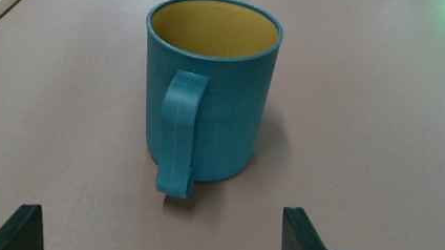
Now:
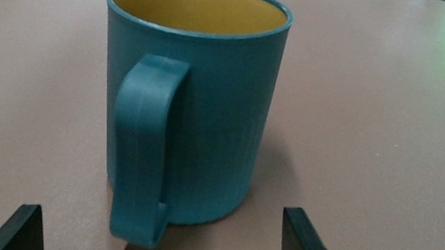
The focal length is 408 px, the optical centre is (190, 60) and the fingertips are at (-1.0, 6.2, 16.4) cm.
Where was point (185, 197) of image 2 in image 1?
[205, 163]
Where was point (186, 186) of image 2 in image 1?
[206, 155]
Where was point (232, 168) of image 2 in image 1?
[239, 142]
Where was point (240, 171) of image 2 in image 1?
[245, 145]
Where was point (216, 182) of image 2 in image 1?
[228, 152]
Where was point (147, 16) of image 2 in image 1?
[177, 39]
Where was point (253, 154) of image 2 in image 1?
[254, 133]
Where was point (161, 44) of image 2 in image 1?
[188, 64]
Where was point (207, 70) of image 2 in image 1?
[221, 81]
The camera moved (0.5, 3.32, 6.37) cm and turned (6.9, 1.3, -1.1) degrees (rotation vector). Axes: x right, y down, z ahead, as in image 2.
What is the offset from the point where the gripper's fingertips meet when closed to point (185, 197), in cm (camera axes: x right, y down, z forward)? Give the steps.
In image 1: (205, 163)
Lens distortion: small
Corrected for the turn = (205, 163) rotated by (-6.9, -1.3, 1.1) degrees = (194, 217)
Disparity in y = 217 - 197 = 20 px
Pixels from centre = 217 - 60 = 157 px
Depth = (focal length * move down - pixels from centre * move ahead) / disparity = (408 * 3.32 - 157 * 6.37) / 20 = (1354.56 - 1000.09) / 20 = 354.47 / 20 = 17.7 cm
Right of the camera = (x - centre x) * depth / focal length = (185 - 190) * 17.7 / 408 = -0.2 cm
Down from the camera = (y - centre y) * depth / focal length = (197 - 60) * 17.7 / 408 = 5.9 cm
From the fingertips = (right, down, depth) - fingertips = (-0.2, 5.9, 17.7) - (-1.0, 6.2, 16.4) = (0.8, -0.3, 1.3) cm
Between the fingers? maybe
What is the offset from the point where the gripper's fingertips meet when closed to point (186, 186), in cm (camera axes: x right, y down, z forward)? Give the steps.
In image 1: (206, 155)
Lens distortion: small
Corrected for the turn = (206, 155) rotated by (-6.9, -1.3, 1.1) degrees = (195, 209)
Disparity in y = 209 - 186 = 23 px
Pixels from centre = 209 - 60 = 149 px
Depth = (focal length * move down - pixels from centre * move ahead) / disparity = (408 * 3.32 - 149 * 6.37) / 23 = (1354.56 - 949.13) / 23 = 405.43 / 23 = 17.6 cm
Right of the camera = (x - centre x) * depth / focal length = (186 - 190) * 17.6 / 408 = -0.2 cm
Down from the camera = (y - centre y) * depth / focal length = (186 - 60) * 17.6 / 408 = 5.4 cm
From the fingertips = (right, down, depth) - fingertips = (-0.2, 5.4, 17.6) - (-1.0, 6.2, 16.4) = (0.8, -0.8, 1.2) cm
Between the fingers? maybe
